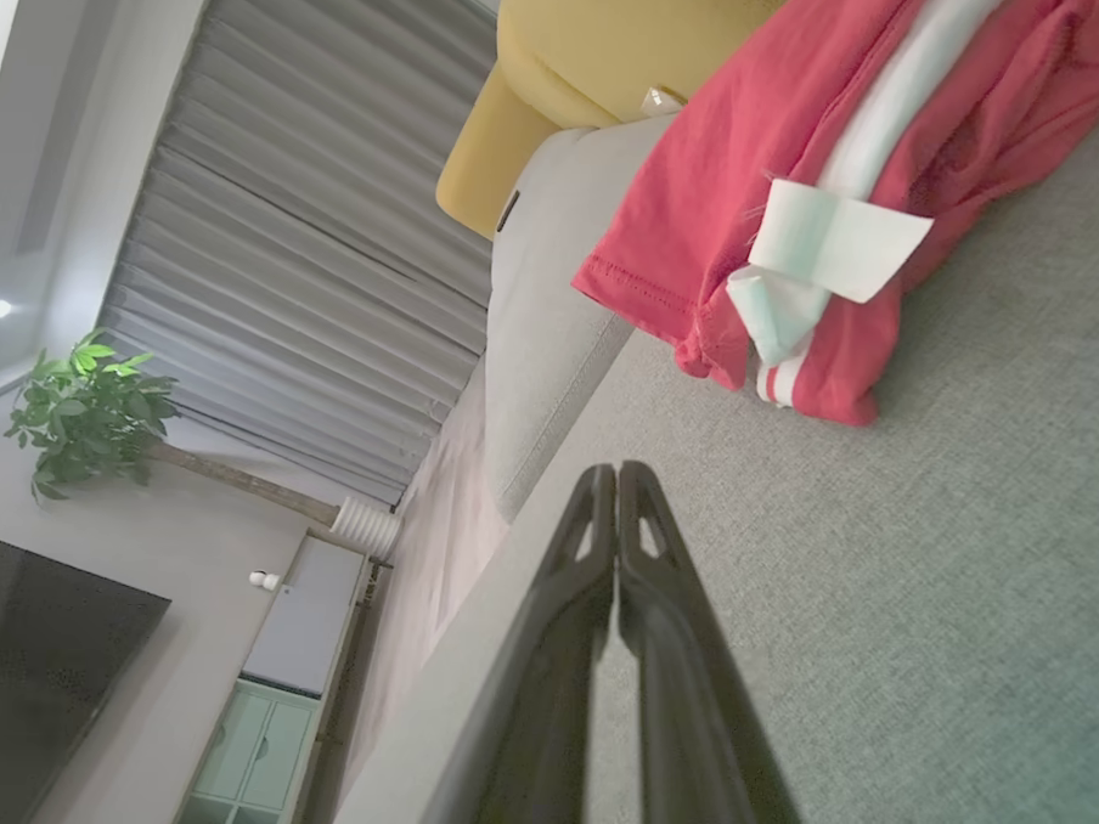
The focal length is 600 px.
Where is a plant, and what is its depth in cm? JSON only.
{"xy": [89, 412], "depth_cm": 281.8}
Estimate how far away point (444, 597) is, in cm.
206.3
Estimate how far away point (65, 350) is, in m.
3.48
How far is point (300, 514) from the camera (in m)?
3.62
